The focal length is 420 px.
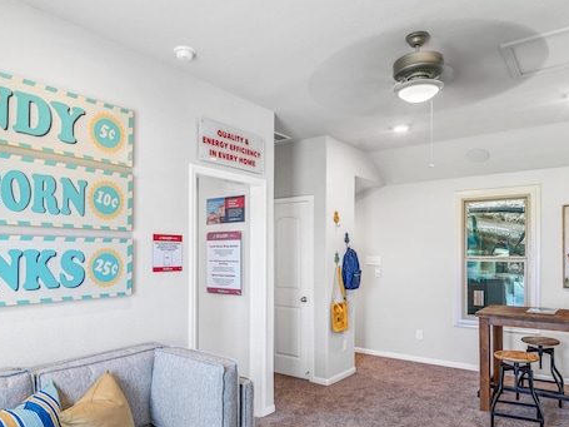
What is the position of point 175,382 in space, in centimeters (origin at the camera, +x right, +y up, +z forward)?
(-59, -92, 217)

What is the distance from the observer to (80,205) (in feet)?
7.70

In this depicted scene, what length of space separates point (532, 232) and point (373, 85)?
116 inches

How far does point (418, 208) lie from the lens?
222 inches

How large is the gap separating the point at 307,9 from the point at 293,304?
324 cm

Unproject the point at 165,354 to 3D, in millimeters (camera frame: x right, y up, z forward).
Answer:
(-682, -811, 2295)

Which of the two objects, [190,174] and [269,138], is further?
[269,138]

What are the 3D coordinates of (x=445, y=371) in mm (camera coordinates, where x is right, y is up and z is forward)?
(1952, -1923, 5019)

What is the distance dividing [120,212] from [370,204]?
411 centimetres

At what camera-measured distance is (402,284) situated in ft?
18.6

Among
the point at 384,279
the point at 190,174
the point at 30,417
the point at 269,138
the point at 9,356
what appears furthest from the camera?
the point at 384,279

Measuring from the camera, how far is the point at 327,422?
3.41m

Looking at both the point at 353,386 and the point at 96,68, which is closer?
the point at 96,68

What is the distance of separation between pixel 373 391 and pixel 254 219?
224 centimetres

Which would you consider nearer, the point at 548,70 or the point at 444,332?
the point at 548,70

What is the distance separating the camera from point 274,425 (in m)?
3.33

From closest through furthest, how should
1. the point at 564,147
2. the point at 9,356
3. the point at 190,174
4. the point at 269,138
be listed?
the point at 9,356, the point at 190,174, the point at 269,138, the point at 564,147

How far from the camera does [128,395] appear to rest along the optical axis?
7.07ft

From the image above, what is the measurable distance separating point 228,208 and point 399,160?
2.51 m

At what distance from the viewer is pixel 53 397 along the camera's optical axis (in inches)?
71.0

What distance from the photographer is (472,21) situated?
251cm

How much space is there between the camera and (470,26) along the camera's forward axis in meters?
2.56

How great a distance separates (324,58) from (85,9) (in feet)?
4.86
